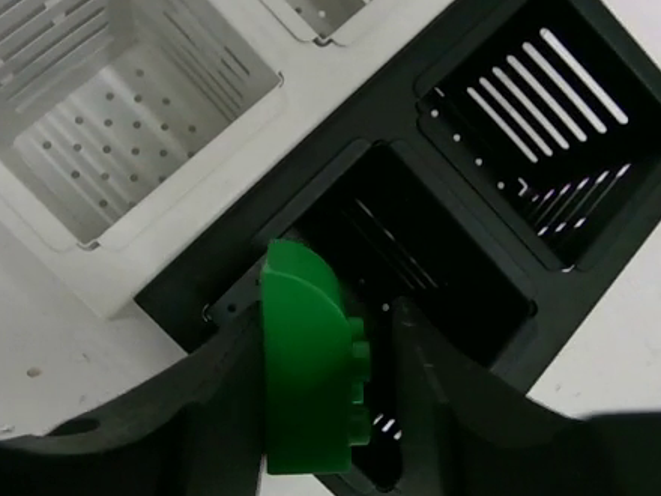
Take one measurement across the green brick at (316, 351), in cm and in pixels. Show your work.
True size ≈ 5.1 cm
Endpoints: (312, 250), (321, 474)
Apparent size = sqrt((321 - 312)^2 + (474 - 250)^2) = 224 px
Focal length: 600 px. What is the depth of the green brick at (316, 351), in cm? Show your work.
Depth = focal length * true size / apparent size = 600 * 5.1 / 224 = 13.7 cm
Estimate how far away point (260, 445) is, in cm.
12.6
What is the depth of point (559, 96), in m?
0.251
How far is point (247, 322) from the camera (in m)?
0.125
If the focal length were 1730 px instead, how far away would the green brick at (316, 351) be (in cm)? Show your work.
Depth = focal length * true size / apparent size = 1730 * 5.1 / 224 = 39.4 cm
